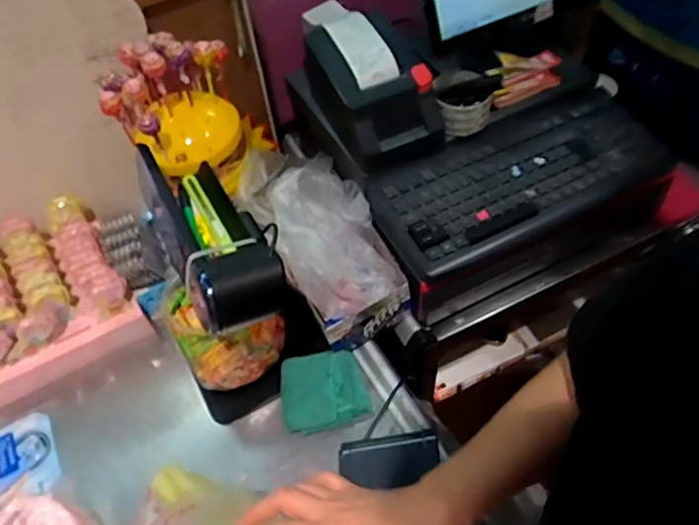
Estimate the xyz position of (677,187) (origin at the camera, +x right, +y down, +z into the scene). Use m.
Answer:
(0.485, -0.110, 0.810)

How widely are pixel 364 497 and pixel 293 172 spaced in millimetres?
434

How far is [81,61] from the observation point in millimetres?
650

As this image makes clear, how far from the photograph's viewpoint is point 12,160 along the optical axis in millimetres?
691

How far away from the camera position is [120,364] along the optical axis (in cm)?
73.3

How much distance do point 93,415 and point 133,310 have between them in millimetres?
144

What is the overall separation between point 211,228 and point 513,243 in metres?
0.371

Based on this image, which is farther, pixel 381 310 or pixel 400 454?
pixel 381 310

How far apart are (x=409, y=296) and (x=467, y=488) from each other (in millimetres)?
310

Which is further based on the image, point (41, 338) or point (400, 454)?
point (41, 338)

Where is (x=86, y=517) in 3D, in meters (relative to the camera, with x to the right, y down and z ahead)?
(-0.290, 0.281, 0.605)

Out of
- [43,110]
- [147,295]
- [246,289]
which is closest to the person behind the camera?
[246,289]

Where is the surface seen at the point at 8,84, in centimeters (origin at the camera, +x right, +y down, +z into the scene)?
(-39.5, -20.6, 63.6)

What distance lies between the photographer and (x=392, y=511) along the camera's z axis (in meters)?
0.413

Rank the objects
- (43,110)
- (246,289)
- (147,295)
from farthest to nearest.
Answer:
(147,295)
(43,110)
(246,289)

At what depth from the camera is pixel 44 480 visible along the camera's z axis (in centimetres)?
67.0

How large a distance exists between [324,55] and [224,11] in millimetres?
144

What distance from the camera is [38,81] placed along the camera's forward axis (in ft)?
2.114

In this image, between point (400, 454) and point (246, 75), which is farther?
point (246, 75)

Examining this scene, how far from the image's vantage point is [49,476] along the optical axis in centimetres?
67.2

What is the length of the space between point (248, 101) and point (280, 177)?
0.180 meters

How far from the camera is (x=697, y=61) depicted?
845 mm

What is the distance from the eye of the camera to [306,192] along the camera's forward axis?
0.736m
